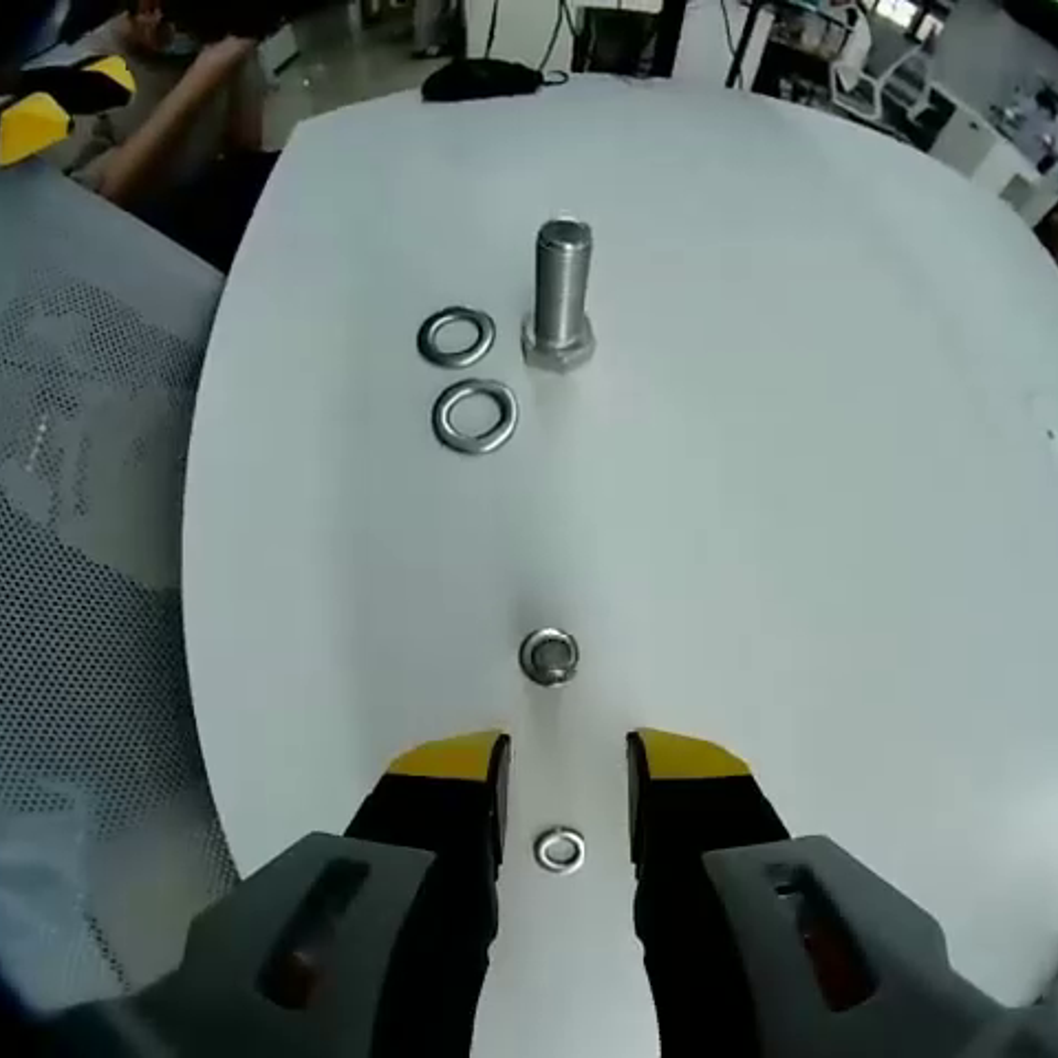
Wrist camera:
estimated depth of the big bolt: 0.16m
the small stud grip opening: 0.02m
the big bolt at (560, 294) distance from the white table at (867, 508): 0.17m
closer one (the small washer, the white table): The small washer
